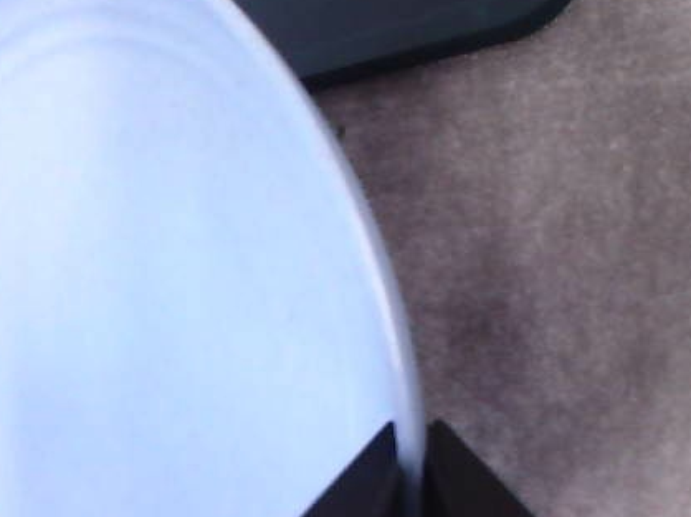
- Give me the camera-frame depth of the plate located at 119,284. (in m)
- 0.179 m
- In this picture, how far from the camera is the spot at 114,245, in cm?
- 17.8 cm
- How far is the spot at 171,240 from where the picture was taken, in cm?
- 16.5 cm
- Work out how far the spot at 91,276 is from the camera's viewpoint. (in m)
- 0.185 m
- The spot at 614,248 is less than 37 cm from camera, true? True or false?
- True
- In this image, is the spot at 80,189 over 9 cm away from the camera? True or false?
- True
